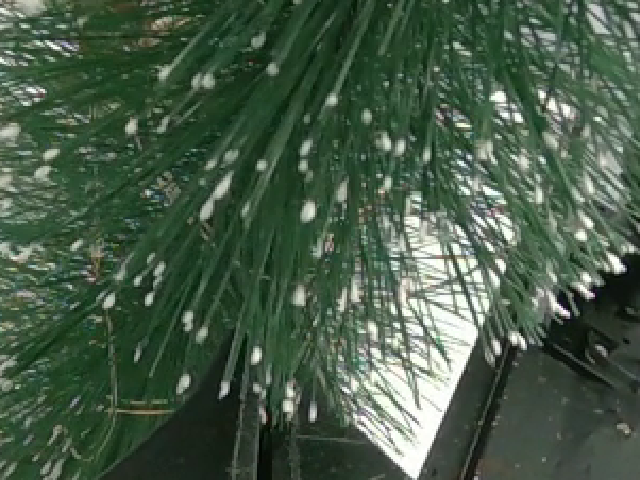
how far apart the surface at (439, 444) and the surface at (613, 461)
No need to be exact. 12 centimetres
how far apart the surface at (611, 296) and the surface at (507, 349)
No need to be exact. 10 centimetres
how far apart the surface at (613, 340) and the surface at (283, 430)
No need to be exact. 52 centimetres
